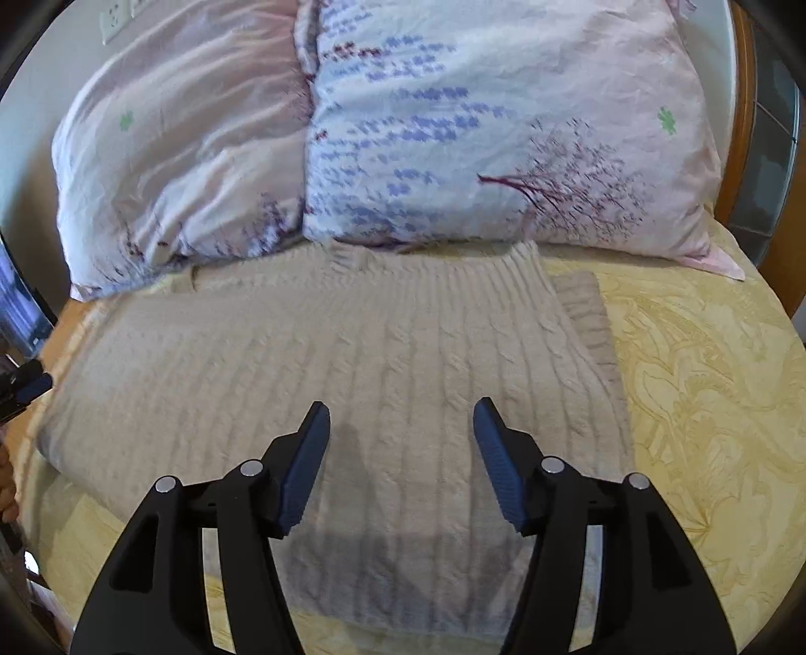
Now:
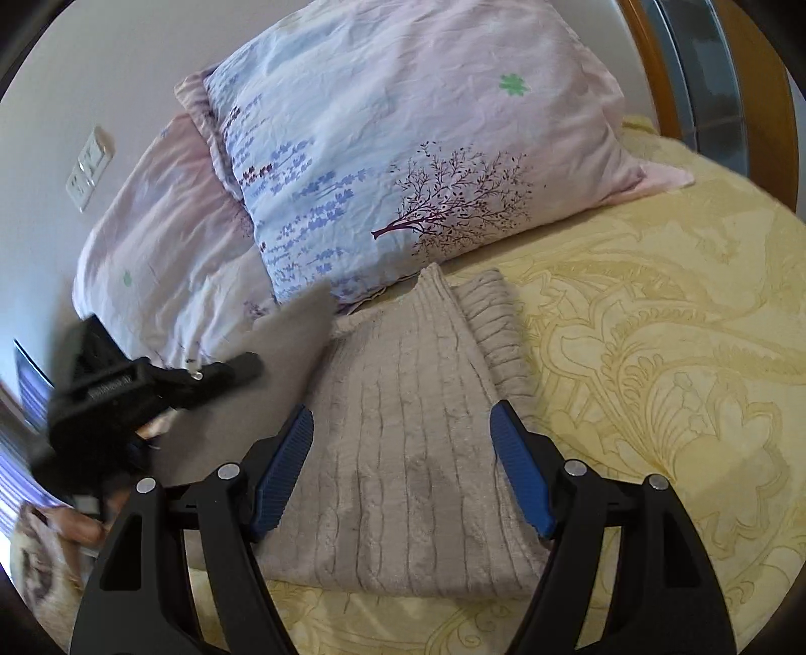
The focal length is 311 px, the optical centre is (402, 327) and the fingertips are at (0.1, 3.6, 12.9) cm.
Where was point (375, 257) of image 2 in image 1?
[467, 203]
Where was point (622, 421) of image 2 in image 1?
[685, 468]
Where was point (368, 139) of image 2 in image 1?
[523, 82]
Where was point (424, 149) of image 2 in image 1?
[575, 125]
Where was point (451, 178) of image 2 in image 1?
[586, 166]
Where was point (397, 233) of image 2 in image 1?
[506, 189]
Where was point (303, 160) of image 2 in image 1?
[429, 62]
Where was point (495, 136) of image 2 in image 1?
[638, 154]
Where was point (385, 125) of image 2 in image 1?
[546, 79]
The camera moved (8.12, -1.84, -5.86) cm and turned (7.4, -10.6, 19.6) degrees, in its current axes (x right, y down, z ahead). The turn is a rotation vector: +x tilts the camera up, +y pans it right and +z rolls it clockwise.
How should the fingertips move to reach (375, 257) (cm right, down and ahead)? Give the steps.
In image 1: (467, 203)
Lens distortion: small
Without the rotation = (467, 203) rotated by (-7.4, 10.6, -19.6) degrees = (485, 219)
Shift in x = 485 - 375 = 110 px
Pixels from centre = 485 - 402 = 83 px
Depth = (focal length * move right - pixels from centre * move ahead) / shift = (311 * 8.12 - 83 * (-5.86)) / 110 = (2525.32 - (-486.38)) / 110 = 3011.7 / 110 = 27.4 cm
Right of the camera ≈ -2.5 cm
Down from the camera ≈ -6.3 cm
Offset = (right, down, depth) - fingertips = (-2.5, -6.3, 27.4) - (0.1, 3.6, 12.9) = (-2.6, -9.9, 14.5) cm
If I closed now, would that point be between the fingertips? no
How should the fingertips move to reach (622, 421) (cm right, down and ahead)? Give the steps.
In image 1: (685, 468)
Lens distortion: too large to triangulate
Depth by eye ≈ 12.3 cm
Right of the camera ≈ 11.1 cm
Down from the camera ≈ 4.8 cm
Offset = (right, down, depth) - fingertips = (11.1, 4.8, 12.3) - (0.1, 3.6, 12.9) = (11.0, 1.2, -0.6) cm
If I closed now, would that point be between the fingertips? no
